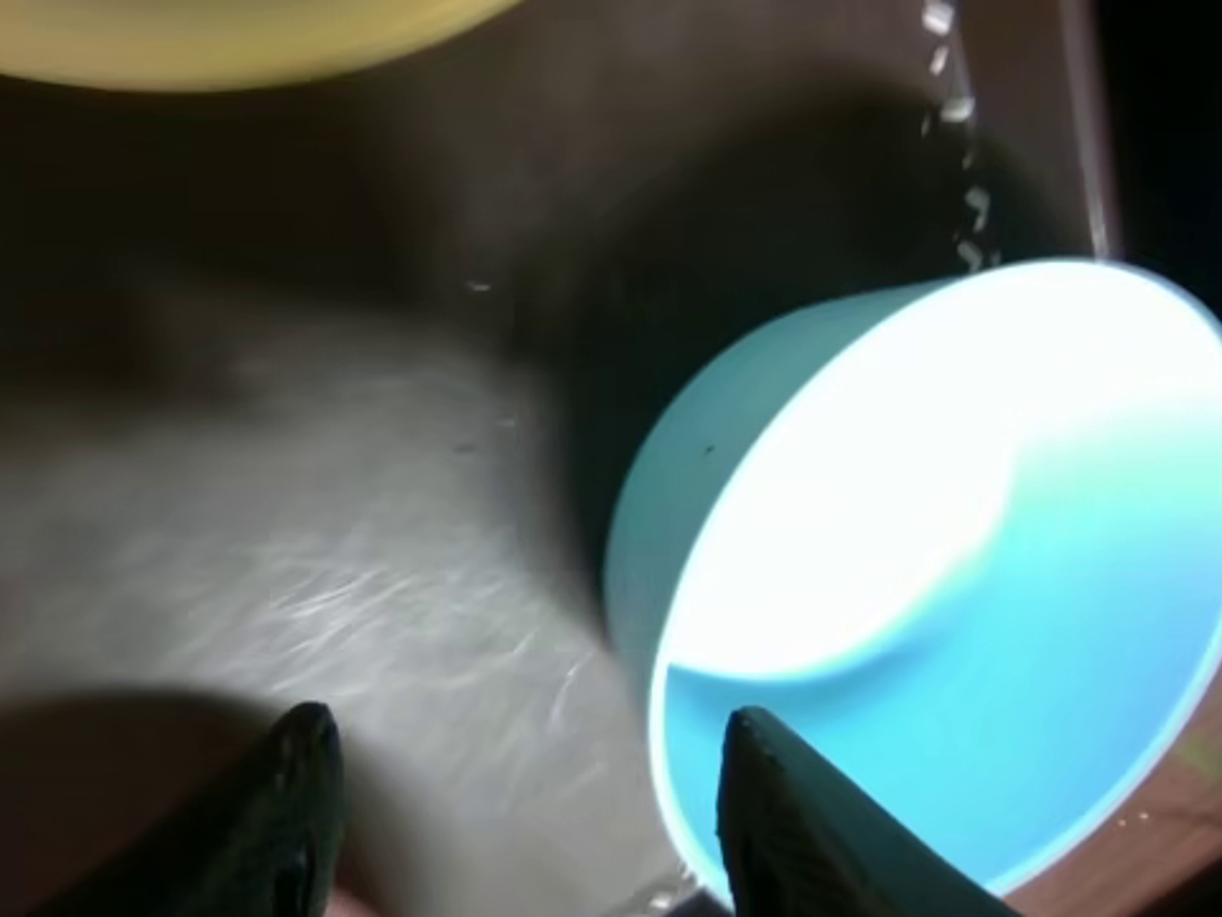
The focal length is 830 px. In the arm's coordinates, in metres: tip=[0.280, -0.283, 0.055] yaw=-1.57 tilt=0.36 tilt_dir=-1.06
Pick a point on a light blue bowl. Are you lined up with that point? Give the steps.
Light blue bowl: at (940, 510)
Spot straight below the gripper: (413, 561)
Offset right in the picture ≈ 0.115 m
Offset up in the picture ≈ -0.001 m
Picture right, in the arm's axes = (cos(yaw), sin(yaw)) = (cos(-1.57), sin(-1.57)) = (0.001, -1.000)
Picture up, in the arm's axes = (-sin(yaw), cos(yaw)) = (1.000, 0.001)
Move = offset right × picture right + offset up × picture up = 0.115 × (0.001, -1.000) + (-0.001) × (1.000, 0.001) = (-0.001, -0.115) m
Goal = tip + move = (0.280, -0.283) + (-0.001, -0.115) = (0.279, -0.398) m
Length of the move = √((-0.001)² + (-0.115)²) = 0.115 m
Lined up (within 0.02 m)? 0.115 ≥ 0.02, so no
